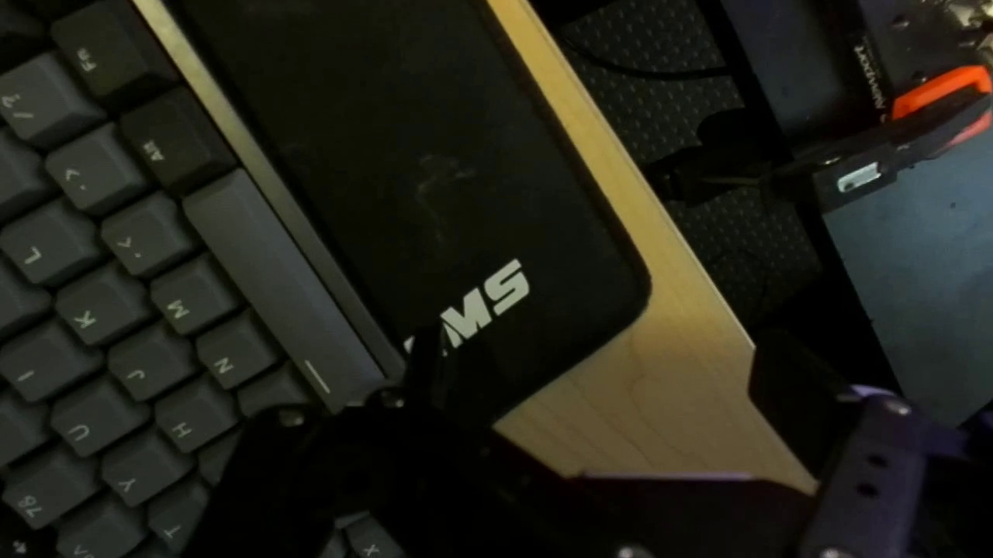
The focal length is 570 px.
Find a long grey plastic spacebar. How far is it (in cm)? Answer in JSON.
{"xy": [233, 218], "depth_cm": 14.8}
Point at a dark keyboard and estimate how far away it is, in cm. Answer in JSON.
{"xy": [174, 326], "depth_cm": 14.8}
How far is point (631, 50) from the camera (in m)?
0.943
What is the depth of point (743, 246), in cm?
108.6
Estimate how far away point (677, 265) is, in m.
0.212
